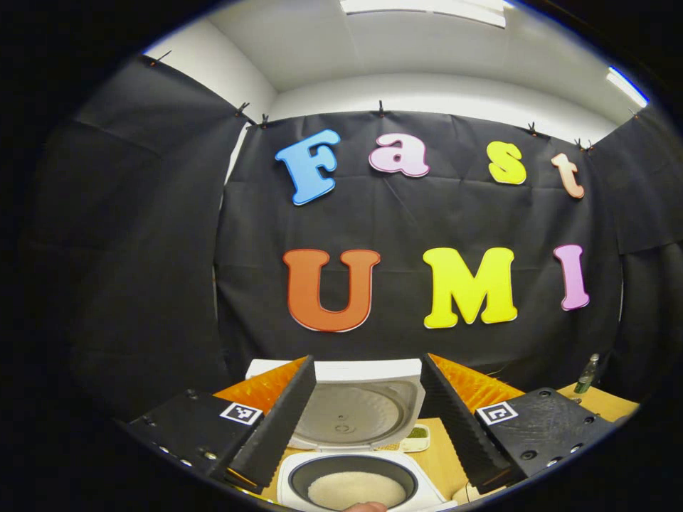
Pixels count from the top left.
(1) Is the gap between the camera and the spot at pixel column 207, row 288 smaller than 400 mm? Yes or no?
Solution: no
(2) Estimate how far from the lens the spot at pixel column 263, row 139 is. (Unit: mm) A rough figure will do.
Solution: about 843 mm
(3) Give me the range from the camera to the spot at pixel column 224, row 387. (Unit: mm) A rough figure will do.
Solution: about 617 mm
(4) how far between the spot at pixel column 224, row 387 and the spot at pixel column 382, row 148
(Unit: mm) A rough figure will do.
Solution: about 1161 mm
(5) Quick check: how far is the spot at pixel column 560, row 234 from the spot at pixel column 376, row 237 in mm? A rough figure will do.
Solution: about 711 mm
